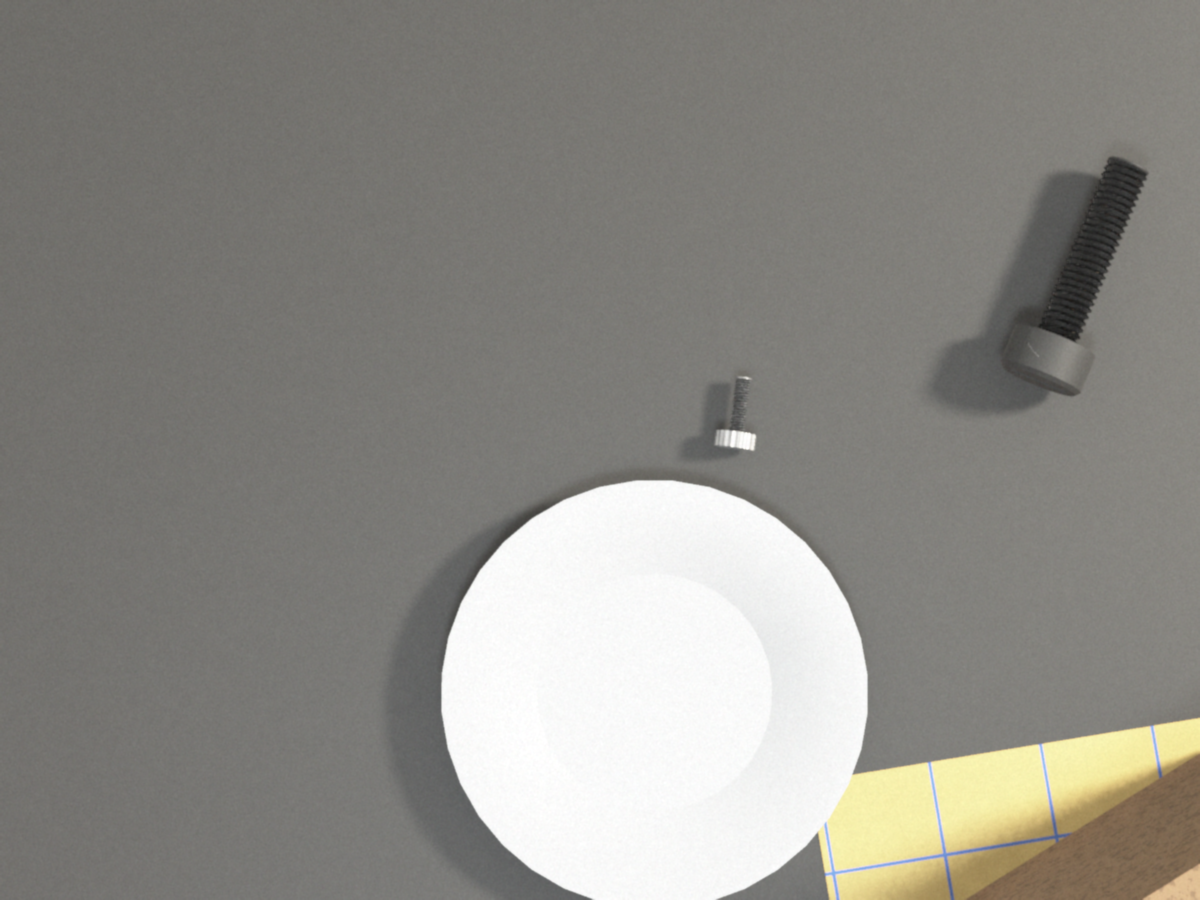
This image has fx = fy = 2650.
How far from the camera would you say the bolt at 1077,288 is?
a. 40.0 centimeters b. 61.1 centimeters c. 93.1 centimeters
c
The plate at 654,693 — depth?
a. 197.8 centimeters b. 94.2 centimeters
b
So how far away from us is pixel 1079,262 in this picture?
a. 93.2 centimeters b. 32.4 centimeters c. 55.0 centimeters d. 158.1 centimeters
a
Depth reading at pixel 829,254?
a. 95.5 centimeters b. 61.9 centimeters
a
